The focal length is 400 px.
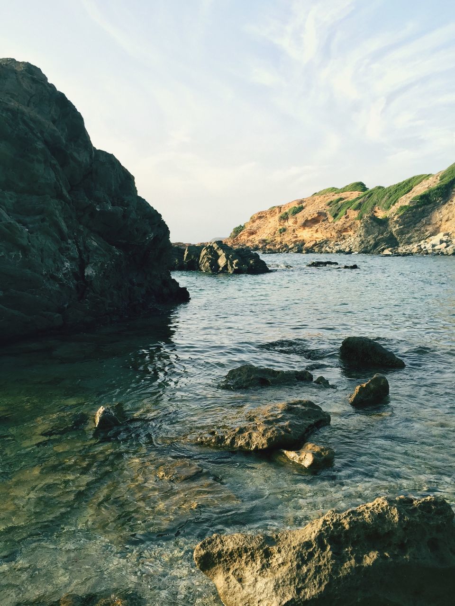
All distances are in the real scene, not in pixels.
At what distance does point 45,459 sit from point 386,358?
10276 mm

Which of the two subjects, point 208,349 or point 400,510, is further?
point 208,349

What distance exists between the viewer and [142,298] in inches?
957

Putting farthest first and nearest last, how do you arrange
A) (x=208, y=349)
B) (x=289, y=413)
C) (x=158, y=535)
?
(x=208, y=349) → (x=289, y=413) → (x=158, y=535)

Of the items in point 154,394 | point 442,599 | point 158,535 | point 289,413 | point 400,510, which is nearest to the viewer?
point 442,599

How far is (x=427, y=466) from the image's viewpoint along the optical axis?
22.1 ft

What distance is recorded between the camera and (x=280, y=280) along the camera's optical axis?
149ft

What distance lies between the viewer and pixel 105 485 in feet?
20.9

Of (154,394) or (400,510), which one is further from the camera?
(154,394)

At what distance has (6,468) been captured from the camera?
6.80 m

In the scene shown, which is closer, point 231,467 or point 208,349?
point 231,467

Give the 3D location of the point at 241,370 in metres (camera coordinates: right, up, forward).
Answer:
(0.41, -2.00, 11.71)

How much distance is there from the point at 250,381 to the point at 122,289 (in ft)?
42.6

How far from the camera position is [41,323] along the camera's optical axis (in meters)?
16.4

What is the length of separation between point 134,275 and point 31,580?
68.9ft

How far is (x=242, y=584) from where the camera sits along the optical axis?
162 inches

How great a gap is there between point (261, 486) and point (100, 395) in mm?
5731

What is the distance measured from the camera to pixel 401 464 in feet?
22.5

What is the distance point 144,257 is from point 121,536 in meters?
21.7

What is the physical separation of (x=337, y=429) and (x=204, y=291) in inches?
1103

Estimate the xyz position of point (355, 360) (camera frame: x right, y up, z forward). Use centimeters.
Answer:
(432, -195, 1346)

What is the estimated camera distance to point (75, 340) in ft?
53.8

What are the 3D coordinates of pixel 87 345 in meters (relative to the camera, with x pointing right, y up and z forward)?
(-5.49, -1.67, 15.64)
